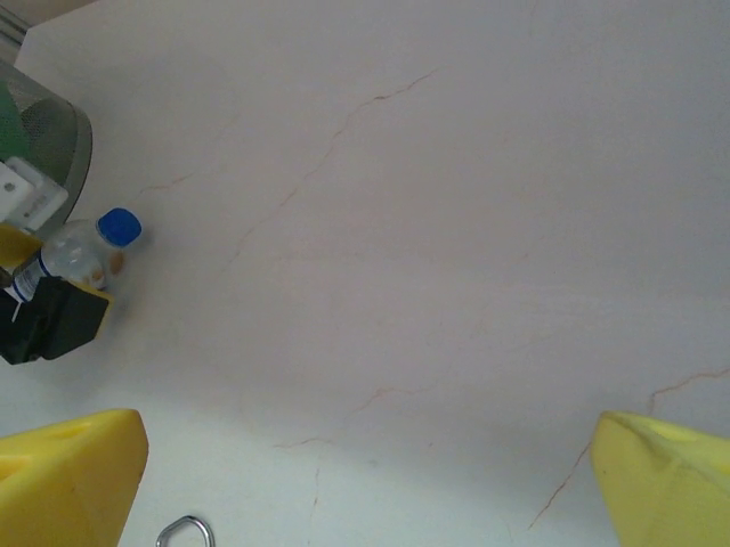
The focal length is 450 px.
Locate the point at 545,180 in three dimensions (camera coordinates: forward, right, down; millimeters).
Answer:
(258, 106, -54)

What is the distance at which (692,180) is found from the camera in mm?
223

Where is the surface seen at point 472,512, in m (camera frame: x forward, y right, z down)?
(0.228, 0.056, 0.122)

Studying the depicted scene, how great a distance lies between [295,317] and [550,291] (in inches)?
6.49

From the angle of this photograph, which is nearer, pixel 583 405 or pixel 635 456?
pixel 635 456

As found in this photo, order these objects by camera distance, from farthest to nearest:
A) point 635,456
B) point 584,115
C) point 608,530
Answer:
point 584,115
point 608,530
point 635,456

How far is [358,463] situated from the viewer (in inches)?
10.35

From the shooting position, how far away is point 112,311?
0.41 metres

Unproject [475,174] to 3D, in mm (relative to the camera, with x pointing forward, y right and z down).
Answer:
(279, 70, -62)

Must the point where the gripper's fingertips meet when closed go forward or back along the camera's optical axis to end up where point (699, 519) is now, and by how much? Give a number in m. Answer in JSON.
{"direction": "back", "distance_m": 0.028}

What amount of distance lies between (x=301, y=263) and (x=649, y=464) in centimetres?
26.6

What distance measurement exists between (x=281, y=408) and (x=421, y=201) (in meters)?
0.17

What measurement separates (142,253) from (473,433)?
33.0cm

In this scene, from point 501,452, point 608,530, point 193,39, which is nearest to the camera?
point 608,530

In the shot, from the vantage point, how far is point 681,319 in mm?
210

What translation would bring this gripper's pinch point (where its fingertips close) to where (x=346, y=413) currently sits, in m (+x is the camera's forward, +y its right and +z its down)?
(0.181, -0.012, 0.052)

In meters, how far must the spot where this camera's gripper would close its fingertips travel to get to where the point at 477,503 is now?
0.17

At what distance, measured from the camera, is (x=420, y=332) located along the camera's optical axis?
0.877 ft

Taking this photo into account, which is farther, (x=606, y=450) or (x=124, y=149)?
(x=124, y=149)

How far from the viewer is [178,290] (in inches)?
14.71

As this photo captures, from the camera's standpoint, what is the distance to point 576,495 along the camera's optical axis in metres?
0.21

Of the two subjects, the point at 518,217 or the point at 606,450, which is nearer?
the point at 606,450

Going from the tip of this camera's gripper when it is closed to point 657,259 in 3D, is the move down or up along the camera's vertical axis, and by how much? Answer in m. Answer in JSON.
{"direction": "up", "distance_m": 0.041}

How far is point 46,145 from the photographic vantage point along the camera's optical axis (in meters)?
0.47

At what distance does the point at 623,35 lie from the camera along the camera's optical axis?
10.21 inches

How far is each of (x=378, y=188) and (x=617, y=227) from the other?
0.15 metres

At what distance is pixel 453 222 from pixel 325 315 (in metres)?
0.10
